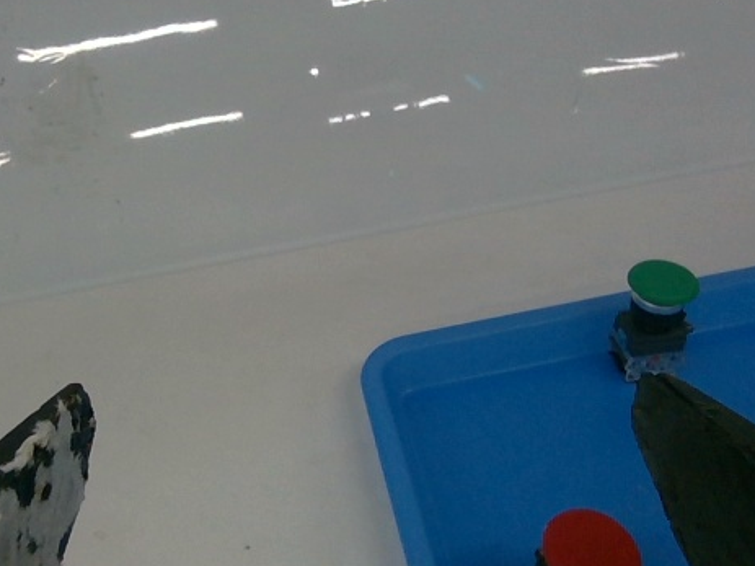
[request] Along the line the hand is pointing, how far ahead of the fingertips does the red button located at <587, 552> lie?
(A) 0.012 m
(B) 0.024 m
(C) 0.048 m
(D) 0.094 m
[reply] (D)
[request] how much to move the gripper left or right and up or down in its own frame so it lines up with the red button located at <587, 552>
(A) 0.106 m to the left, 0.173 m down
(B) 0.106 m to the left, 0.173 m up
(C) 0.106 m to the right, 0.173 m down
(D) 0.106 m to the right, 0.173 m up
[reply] (C)
